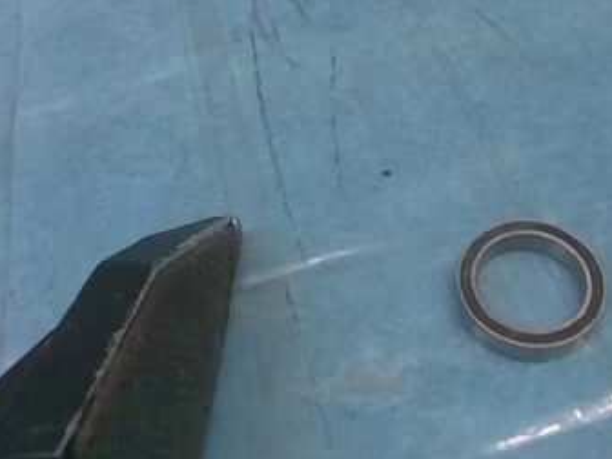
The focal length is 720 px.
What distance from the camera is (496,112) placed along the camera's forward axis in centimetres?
12.1

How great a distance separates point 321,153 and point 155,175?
0.027 metres

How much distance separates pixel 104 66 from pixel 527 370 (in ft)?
0.311

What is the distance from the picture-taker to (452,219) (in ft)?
0.357

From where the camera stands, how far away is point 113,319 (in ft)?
0.237

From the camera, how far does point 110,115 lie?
0.430 ft

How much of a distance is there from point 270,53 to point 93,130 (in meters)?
0.034

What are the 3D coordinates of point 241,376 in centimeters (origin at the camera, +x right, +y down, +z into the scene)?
(-0.8, 1.9, 9.9)

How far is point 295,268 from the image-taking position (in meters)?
0.107

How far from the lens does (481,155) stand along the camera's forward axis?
4.56 inches

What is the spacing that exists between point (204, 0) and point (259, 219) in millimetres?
59

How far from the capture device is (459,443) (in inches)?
3.52

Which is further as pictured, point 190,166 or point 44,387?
point 190,166

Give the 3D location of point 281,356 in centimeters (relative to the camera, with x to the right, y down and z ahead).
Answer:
(-0.3, 1.7, 9.9)

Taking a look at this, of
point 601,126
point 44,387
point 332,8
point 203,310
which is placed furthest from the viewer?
point 332,8

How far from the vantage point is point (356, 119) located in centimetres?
12.4

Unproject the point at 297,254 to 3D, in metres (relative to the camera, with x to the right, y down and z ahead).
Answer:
(-0.001, 0.004, 0.109)

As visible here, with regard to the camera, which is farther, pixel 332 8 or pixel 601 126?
pixel 332 8

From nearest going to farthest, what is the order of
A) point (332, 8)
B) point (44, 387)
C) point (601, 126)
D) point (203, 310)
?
point (44, 387) < point (203, 310) < point (601, 126) < point (332, 8)

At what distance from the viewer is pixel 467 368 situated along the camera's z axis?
0.311 feet

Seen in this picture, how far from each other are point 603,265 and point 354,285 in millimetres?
37

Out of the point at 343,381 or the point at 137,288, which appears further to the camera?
the point at 343,381

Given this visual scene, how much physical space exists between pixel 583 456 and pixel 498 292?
2.5 centimetres
